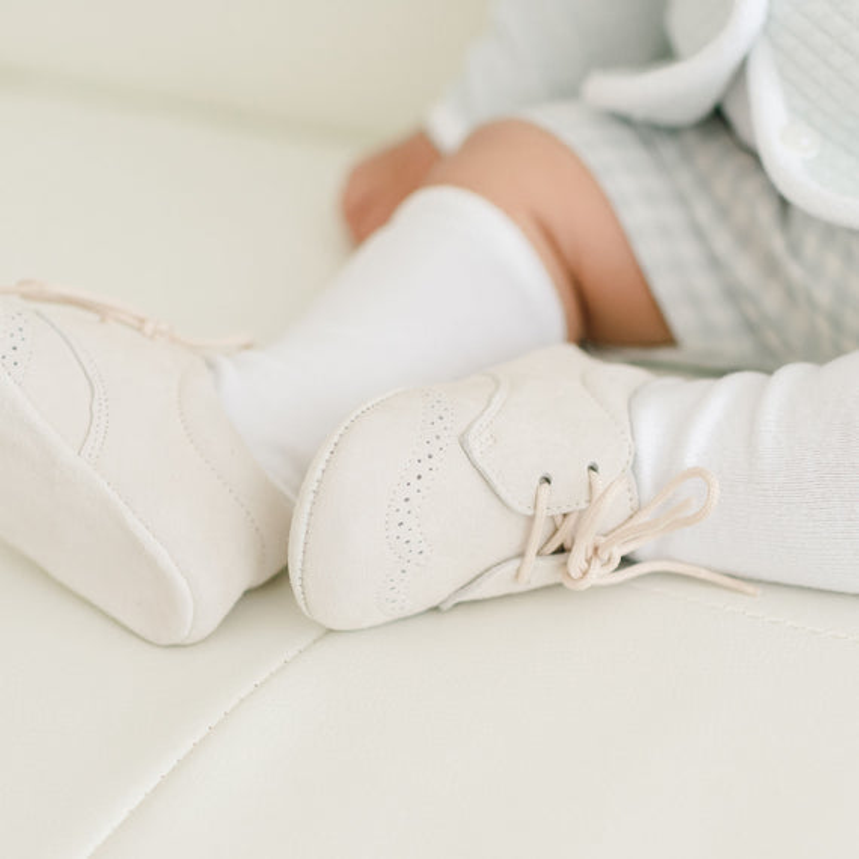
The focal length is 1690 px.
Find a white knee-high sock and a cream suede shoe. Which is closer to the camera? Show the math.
White knee-high sock: pixel (394, 326), depth ≈ 44.4 cm
Cream suede shoe: pixel (479, 495), depth ≈ 38.6 cm
Comparison: 38.6 < 44.4
Closer to the camera: cream suede shoe
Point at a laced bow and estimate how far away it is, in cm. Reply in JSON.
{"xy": [624, 537], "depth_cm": 39.1}
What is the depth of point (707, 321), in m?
0.471
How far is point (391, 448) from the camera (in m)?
0.380
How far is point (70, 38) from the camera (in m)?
0.604
